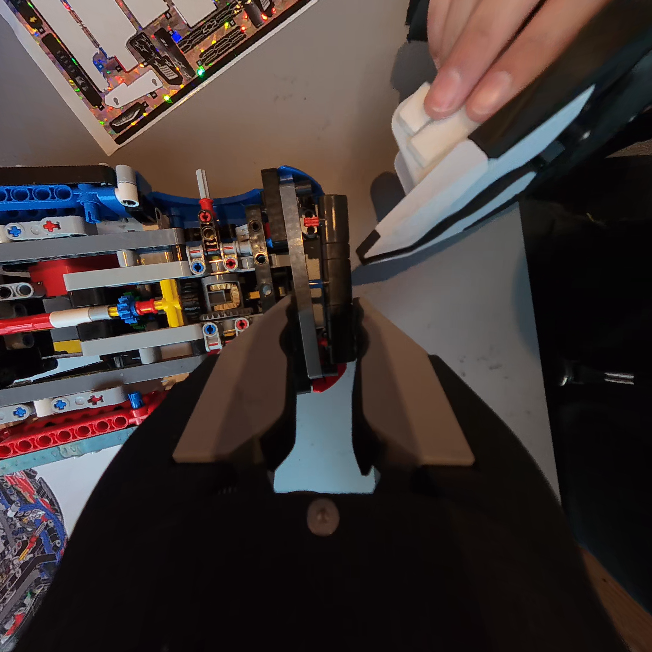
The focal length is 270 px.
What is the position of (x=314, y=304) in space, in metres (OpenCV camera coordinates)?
(-0.006, -0.012, 0.150)

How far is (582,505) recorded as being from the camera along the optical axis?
21.5 cm

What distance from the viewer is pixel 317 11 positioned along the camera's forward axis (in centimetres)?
18.3

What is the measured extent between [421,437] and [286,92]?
8.96 inches

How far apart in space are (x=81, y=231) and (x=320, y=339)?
0.404ft

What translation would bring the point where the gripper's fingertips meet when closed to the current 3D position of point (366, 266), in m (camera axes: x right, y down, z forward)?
(0.031, -0.029, 0.051)

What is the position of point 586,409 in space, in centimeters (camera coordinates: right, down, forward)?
(19.3, 6.2, 20.3)

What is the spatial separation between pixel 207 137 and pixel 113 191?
9.1 centimetres

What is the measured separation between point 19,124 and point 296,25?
19.3 centimetres

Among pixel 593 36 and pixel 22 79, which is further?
pixel 22 79

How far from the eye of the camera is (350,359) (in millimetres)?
150

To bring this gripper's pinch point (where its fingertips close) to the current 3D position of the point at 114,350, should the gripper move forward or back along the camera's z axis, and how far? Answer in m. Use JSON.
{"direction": "back", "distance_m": 0.020}

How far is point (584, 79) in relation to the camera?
8.9cm

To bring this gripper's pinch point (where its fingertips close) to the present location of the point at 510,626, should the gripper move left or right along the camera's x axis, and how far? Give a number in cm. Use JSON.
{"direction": "right", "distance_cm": 2.6}

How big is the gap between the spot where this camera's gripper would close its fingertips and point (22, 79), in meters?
0.24

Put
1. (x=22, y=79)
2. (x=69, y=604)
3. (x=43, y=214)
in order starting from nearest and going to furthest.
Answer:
1. (x=69, y=604)
2. (x=43, y=214)
3. (x=22, y=79)

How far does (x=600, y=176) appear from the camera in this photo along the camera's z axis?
1.362 feet

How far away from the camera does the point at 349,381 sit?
21.1 centimetres

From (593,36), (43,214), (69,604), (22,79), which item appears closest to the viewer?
(69,604)

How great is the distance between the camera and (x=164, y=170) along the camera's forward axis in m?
0.19

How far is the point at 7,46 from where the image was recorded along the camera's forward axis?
173 millimetres

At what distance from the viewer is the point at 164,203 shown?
0.15 metres

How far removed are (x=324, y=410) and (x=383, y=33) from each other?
0.27m

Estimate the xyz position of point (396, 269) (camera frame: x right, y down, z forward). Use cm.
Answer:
(5.3, -4.2, 20.4)

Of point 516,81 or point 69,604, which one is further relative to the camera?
point 516,81

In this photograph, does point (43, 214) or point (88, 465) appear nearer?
point (43, 214)

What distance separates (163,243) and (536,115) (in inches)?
6.32
